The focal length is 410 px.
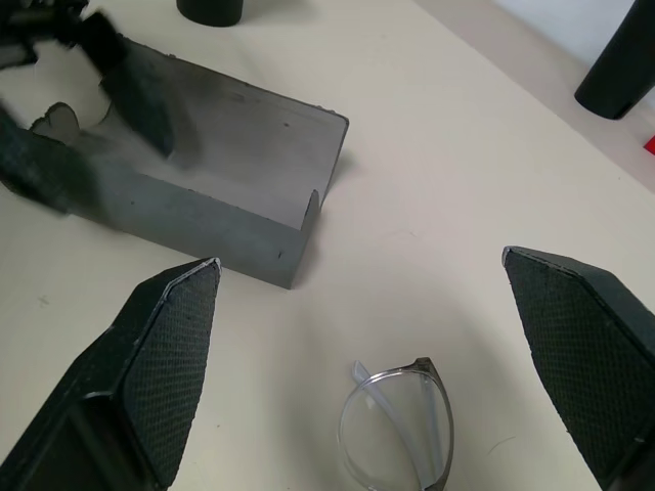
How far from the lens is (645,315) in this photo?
65 millimetres

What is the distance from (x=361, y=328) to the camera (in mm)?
199

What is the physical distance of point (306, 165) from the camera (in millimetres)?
257

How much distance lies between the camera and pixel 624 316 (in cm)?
6.4

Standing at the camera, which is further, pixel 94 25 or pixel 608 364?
pixel 94 25

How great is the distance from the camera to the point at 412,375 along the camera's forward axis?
0.187 metres

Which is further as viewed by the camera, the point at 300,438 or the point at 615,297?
the point at 300,438

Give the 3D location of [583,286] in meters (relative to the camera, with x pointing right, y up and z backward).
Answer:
(0.047, -0.008, -0.072)

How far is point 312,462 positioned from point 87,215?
15.8 cm

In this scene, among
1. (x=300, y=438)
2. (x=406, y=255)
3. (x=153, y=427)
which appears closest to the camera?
(x=153, y=427)

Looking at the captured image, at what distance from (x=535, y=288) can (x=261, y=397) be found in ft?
0.396

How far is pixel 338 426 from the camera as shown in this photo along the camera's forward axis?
16.8 cm

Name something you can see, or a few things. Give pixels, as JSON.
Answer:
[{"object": "case", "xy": [220, 153]}]

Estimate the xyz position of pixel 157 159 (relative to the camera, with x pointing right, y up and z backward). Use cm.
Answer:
(-9.5, 4.9, -23.1)

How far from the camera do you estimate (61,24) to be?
0.199m

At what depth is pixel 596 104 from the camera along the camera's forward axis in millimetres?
451

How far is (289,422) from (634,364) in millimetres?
133
